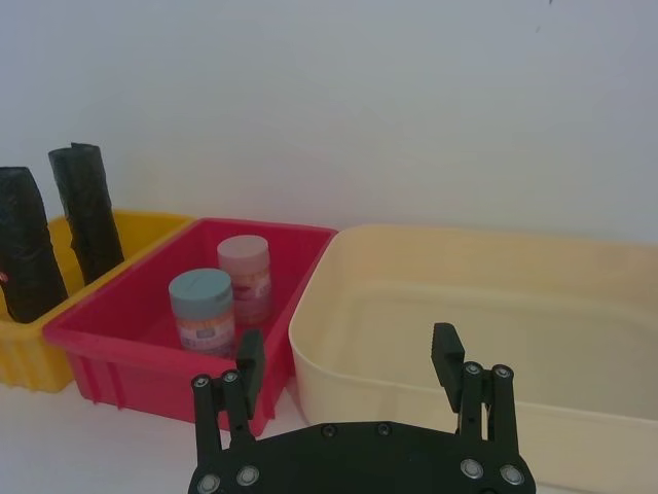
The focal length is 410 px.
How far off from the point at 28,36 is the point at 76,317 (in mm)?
409

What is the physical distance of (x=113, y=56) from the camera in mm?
490

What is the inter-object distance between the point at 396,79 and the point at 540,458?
14.77 inches

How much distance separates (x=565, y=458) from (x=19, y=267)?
0.420 meters

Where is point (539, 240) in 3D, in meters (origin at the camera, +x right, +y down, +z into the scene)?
(0.221, -0.007, 0.427)

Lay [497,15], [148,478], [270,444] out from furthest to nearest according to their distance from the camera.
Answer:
[497,15], [148,478], [270,444]

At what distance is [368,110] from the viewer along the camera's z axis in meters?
0.463

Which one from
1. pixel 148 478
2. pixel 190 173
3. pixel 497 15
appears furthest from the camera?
pixel 190 173

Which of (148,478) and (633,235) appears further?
(633,235)

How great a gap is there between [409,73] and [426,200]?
14.6 cm

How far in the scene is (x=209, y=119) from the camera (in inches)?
19.73

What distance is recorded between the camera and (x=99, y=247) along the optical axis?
42.7 centimetres

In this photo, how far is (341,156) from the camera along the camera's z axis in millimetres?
492

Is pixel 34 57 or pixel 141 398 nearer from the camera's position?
pixel 141 398

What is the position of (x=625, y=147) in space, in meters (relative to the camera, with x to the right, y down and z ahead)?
(0.311, -0.105, 0.422)

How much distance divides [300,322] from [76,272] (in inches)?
12.70

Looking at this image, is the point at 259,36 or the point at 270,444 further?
the point at 259,36

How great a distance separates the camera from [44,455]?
0.284 metres

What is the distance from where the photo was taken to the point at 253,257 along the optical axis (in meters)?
0.374

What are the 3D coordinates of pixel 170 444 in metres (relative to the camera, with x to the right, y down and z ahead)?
(-0.118, 0.145, 0.294)

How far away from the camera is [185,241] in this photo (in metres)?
0.451

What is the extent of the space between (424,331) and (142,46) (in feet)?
1.512

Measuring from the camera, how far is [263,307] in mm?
403
